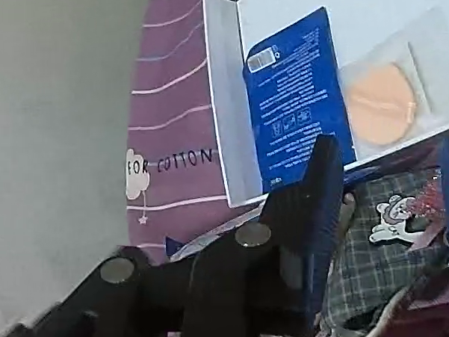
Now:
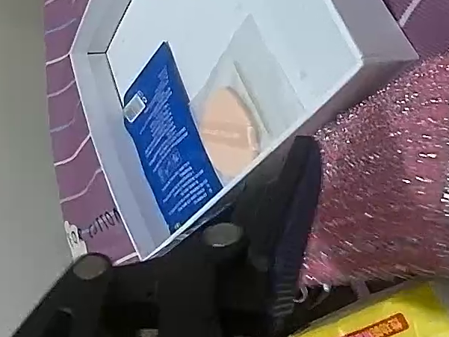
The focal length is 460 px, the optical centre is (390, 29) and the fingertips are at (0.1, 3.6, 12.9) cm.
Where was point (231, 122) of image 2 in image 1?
[389, 94]
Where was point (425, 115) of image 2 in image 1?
out of view
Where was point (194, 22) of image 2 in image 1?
out of view
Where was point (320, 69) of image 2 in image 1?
out of view
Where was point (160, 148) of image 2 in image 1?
[285, 103]
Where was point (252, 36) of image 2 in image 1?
[436, 25]
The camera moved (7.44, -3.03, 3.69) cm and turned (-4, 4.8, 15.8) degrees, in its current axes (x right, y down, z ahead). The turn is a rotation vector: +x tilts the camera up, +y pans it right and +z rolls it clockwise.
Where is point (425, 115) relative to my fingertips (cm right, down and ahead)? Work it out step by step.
In image 1: out of view, so can't triangulate
Depth by eye ≈ 13.2 cm
Right of the camera = (x − centre x) × depth / focal length = (425 − 390) × 13.2 / 460 = 1.0 cm
Down from the camera = (y − centre y) × depth / focal length = (115 − 29) × 13.2 / 460 = 2.5 cm
From the fingertips = (right, down, depth) − fingertips = (1.0, 2.5, 13.2) − (0.1, 3.6, 12.9) = (0.9, -1.1, 0.3) cm
Is that point where the fingertips would close? maybe
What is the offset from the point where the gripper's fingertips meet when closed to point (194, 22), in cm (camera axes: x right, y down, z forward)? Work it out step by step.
In image 1: out of view, so can't triangulate
Depth by eye ≈ 27.3 cm
Right of the camera ≈ -12.5 cm
Down from the camera ≈ -0.5 cm
From the fingertips = (right, down, depth) − fingertips = (-12.5, -0.5, 27.3) − (0.1, 3.6, 12.9) = (-12.6, -4.1, 14.4) cm
Is that point where the fingertips would close? no
